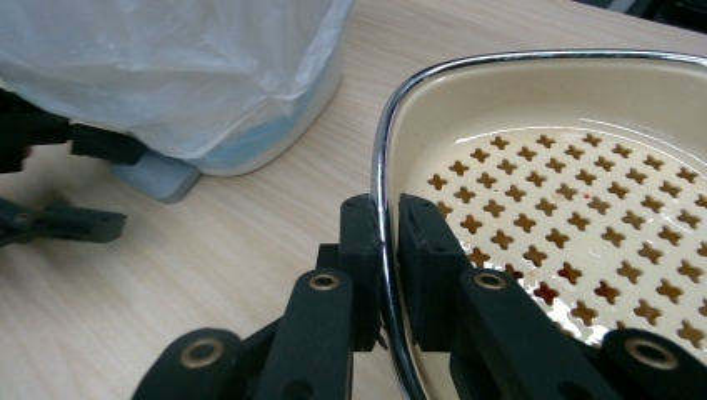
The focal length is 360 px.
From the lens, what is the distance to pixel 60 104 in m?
0.198

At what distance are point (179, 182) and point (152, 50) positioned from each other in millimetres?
117

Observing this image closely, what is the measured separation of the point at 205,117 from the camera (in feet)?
0.678

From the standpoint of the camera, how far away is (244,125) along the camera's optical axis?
0.728 feet

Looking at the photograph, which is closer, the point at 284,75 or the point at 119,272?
the point at 284,75

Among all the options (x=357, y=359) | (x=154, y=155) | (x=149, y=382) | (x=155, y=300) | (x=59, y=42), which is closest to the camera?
(x=149, y=382)

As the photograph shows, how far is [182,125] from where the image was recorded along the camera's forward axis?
208 mm

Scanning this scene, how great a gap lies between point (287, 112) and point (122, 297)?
0.156 meters

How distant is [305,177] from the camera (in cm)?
27.3

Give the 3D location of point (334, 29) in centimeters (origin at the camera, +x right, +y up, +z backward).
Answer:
(-1.1, 10.4, -22.0)

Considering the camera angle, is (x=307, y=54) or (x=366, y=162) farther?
(x=366, y=162)

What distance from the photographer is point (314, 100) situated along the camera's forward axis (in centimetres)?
28.5

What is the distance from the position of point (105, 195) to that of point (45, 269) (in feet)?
0.203

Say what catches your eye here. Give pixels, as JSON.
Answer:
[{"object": "perforated dish", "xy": [576, 192]}]

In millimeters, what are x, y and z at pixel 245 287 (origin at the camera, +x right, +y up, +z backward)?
(-67, -55, -226)

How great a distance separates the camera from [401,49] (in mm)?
358

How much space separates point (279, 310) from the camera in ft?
0.712

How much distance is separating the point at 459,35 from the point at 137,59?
306 millimetres
